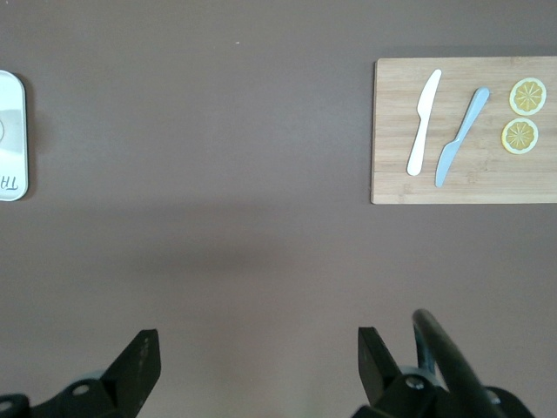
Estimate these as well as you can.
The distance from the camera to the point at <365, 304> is 0.62 m.
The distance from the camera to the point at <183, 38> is 0.55 m.
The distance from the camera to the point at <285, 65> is 0.56 m.
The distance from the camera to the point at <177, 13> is 0.55 m.
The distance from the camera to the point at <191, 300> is 0.62 m.
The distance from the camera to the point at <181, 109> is 0.57 m.
